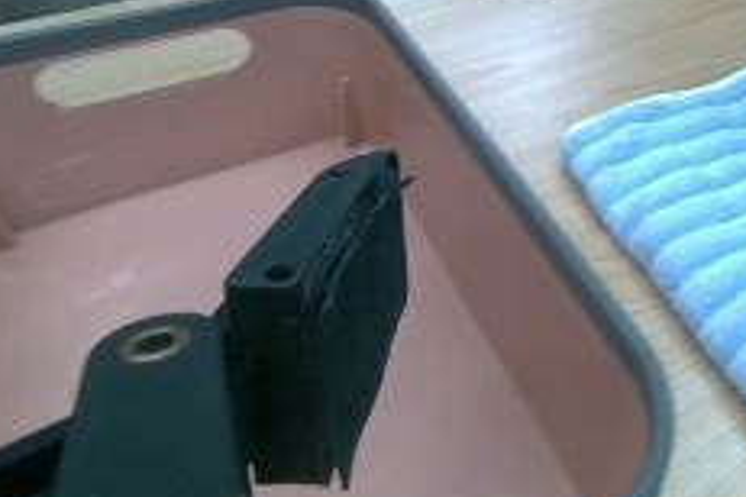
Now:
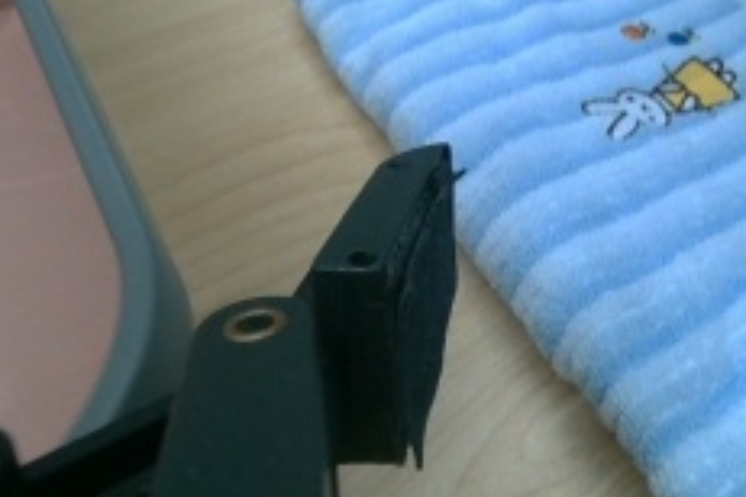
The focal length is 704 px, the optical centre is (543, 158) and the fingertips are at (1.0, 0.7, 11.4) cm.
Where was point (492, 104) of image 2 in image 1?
[731, 256]
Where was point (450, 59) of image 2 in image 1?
[694, 218]
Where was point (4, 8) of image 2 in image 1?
[363, 143]
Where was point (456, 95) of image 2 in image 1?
[704, 246]
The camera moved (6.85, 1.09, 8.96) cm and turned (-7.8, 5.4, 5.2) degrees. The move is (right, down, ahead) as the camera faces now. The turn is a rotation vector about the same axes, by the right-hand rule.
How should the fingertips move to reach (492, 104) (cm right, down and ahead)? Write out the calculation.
Same point in image 1: (731, 256)
Lens distortion: small
Without the rotation = (731, 256) rotated by (7.8, -5.4, -5.2) degrees = (664, 145)
Shift in x = 664 - 492 = 172 px
Pixels from centre = 664 - 543 = 121 px
Depth = (focal length · move right - pixels from centre · move ahead) / shift = (704 · 6.85 - 121 · 8.96) / 172 = (4822.4 - 1084.16) / 172 = 3738.24 / 172 = 21.7 cm
Right of the camera = (x - centre x) · depth / focal length = (492 - 543) · 21.7 / 704 = -1.6 cm
Down from the camera = (y - centre y) · depth / focal length = (104 - 158) · 21.7 / 704 = -1.7 cm
From the fingertips = (right, down, depth) - fingertips = (-1.6, -1.7, 21.7) - (1.0, 0.7, 11.4) = (-2.6, -2.4, 10.3) cm
Would the fingertips close on that exact spot? no
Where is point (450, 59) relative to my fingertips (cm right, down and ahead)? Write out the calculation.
Same point in image 1: (694, 218)
Lens distortion: small
Without the rotation = (694, 218) rotated by (7.8, -5.4, -5.2) degrees = (626, 111)
Shift in x = 626 - 450 = 176 px
Pixels from centre = 626 - 543 = 83 px
Depth = (focal length · move right - pixels from centre · move ahead) / shift = (704 · 6.85 - 83 · 8.96) / 176 = (4822.4 - 743.68) / 176 = 4078.72 / 176 = 23.2 cm
Right of the camera = (x - centre x) · depth / focal length = (450 - 543) · 23.2 / 704 = -3.1 cm
Down from the camera = (y - centre y) · depth / focal length = (59 - 158) · 23.2 / 704 = -3.3 cm
From the fingertips = (right, down, depth) - fingertips = (-3.1, -3.3, 23.2) - (1.0, 0.7, 11.4) = (-4.1, -4.0, 11.8) cm
Would the fingertips close on that exact spot? no
